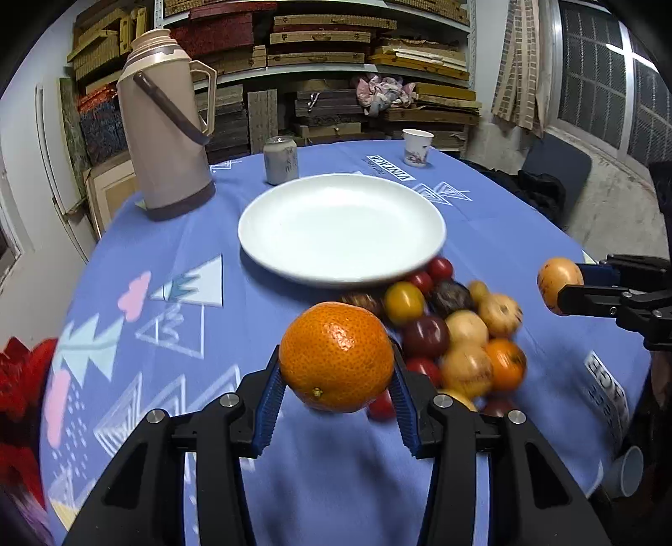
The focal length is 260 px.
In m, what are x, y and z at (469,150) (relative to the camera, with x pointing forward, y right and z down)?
(1.562, 0.990, -1.016)

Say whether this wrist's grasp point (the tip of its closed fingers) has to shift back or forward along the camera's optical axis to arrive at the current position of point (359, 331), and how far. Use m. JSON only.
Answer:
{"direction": "back", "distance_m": 0.039}

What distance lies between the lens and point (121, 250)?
0.33 metres

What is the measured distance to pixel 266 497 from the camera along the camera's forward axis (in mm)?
126

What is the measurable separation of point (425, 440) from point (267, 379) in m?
0.06

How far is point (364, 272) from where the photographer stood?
0.27 meters

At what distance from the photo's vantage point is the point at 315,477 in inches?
5.47

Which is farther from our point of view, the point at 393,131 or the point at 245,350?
the point at 393,131

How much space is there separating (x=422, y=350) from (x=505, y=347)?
0.07 m

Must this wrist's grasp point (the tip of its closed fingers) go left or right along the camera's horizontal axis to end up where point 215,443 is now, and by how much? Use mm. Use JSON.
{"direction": "left", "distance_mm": 33}

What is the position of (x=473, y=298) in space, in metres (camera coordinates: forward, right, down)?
(0.234, 0.137, 0.013)

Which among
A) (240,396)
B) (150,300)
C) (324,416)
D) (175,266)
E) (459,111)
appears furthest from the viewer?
(459,111)

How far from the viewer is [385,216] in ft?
1.18

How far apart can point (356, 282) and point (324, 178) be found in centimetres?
25.0

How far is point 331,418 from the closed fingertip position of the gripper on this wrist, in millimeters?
75

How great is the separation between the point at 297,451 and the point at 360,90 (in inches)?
62.33

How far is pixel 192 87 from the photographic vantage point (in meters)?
0.31

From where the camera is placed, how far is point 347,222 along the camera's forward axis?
0.35m

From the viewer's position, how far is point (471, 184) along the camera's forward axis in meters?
0.49

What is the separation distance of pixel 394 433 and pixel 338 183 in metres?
0.37

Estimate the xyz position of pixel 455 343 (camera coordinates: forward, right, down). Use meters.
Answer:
(0.192, 0.096, 0.047)

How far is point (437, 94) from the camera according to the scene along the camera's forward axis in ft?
3.87

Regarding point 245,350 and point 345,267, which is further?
point 345,267

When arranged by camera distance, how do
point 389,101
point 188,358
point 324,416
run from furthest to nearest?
point 389,101
point 188,358
point 324,416

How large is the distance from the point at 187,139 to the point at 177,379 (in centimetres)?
38.9

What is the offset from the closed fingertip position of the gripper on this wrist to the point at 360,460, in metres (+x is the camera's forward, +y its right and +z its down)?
(0.017, 0.016, 0.085)

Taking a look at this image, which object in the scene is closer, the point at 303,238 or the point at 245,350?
the point at 245,350
